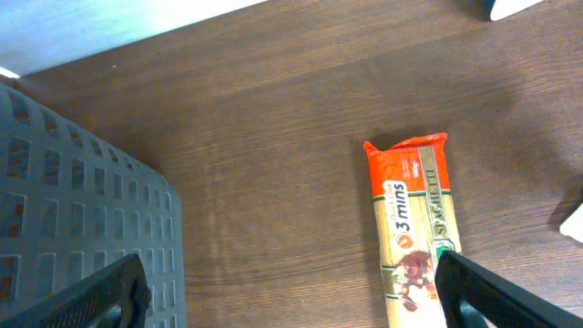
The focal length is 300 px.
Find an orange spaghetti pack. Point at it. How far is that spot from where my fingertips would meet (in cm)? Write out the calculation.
Where the fingertips would meet: pixel (289, 269), depth ~ 9.5 cm
Orange spaghetti pack: pixel (410, 178), depth ~ 32.5 cm
Forward = object depth - fingertip depth = 32.5 - 9.5 = 23.0 cm
Right of the fingertips ~ 13.1 cm
Down from the fingertips ~ -1.9 cm
Distance = sqrt(forward**2 + right**2 + down**2) = sqrt(23.0**2 + 13.1**2 + (-1.9)**2) = 26.5 cm
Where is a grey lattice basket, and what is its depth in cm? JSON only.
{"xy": [92, 206], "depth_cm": 23.2}
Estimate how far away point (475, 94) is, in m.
0.370
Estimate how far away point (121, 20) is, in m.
0.470
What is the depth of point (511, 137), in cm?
34.9
